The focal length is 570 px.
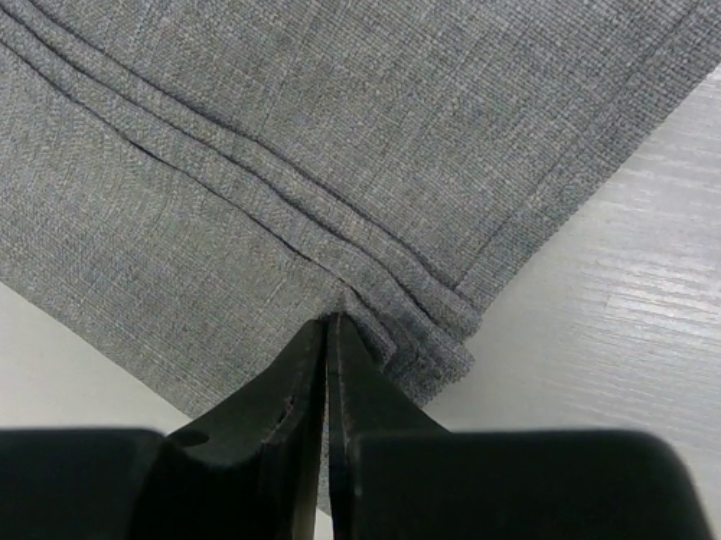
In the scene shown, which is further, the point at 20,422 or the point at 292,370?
the point at 20,422

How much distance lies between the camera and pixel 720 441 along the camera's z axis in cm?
13.7

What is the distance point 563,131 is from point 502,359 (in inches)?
2.21

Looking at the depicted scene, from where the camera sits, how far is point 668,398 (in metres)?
0.14

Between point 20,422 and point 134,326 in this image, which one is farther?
point 20,422

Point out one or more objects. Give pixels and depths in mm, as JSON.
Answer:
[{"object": "napkin", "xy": [316, 95], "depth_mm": 129}]

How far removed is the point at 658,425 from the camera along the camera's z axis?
13.9 centimetres

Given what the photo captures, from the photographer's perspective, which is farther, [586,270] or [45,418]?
[45,418]

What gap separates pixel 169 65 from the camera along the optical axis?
0.13 meters

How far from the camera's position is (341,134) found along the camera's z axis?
0.431 feet

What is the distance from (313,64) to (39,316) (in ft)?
0.38

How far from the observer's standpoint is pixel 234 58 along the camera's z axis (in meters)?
0.13

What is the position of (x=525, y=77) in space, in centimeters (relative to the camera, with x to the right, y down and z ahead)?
(3.4, -4.0, 11.7)

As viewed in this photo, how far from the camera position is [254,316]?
0.15 meters

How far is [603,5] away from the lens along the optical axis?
10.9 cm

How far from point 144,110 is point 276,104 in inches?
1.35

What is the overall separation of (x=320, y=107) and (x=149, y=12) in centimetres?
4.6

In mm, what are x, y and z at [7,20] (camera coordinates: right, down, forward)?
(-88, -62, 137)
